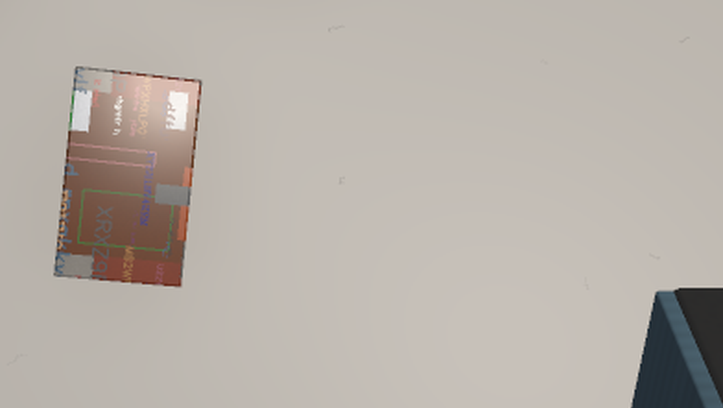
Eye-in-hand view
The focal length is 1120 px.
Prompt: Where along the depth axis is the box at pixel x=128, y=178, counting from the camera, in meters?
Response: 0.367 m

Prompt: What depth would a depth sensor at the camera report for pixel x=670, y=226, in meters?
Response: 0.463 m

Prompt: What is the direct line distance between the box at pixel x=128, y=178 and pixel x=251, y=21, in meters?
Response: 0.093 m

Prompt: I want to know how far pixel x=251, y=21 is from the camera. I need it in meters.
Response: 0.427 m

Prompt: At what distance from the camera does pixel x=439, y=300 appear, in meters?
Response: 0.443 m

